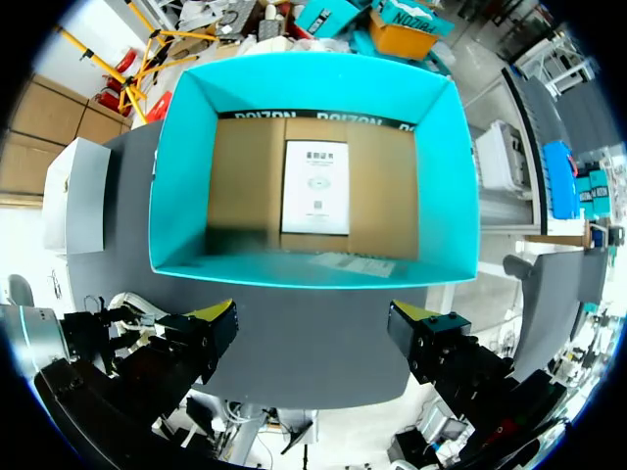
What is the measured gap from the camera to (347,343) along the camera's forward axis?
35.3cm

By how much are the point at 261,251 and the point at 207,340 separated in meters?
0.278

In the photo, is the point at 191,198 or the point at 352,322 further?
the point at 352,322

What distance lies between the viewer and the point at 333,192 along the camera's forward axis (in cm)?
34.7

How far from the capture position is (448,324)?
0.070m

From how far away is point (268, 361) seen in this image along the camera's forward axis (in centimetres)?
35.1

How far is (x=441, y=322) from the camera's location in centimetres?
7.3

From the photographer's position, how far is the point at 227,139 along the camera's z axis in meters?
0.338

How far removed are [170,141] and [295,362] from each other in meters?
0.434

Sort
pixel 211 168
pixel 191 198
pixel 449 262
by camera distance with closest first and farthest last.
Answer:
1. pixel 449 262
2. pixel 191 198
3. pixel 211 168

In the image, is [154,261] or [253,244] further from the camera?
[253,244]

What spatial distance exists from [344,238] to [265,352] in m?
0.271

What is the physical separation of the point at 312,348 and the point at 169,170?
1.247ft

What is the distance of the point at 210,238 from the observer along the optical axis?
13.39 inches

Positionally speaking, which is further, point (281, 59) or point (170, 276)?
point (170, 276)

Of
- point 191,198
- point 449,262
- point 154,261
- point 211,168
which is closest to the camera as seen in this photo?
point 154,261

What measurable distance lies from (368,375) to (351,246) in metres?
0.288

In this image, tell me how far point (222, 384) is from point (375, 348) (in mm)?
356

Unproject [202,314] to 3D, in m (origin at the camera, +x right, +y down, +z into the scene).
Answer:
(-0.053, 0.038, 0.081)

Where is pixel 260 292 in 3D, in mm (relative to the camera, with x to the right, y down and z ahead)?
(-98, 106, 350)

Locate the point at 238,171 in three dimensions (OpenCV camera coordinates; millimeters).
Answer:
(-137, -109, 342)

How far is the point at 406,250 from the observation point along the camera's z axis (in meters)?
0.341

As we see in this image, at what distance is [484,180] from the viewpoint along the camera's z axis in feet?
1.209
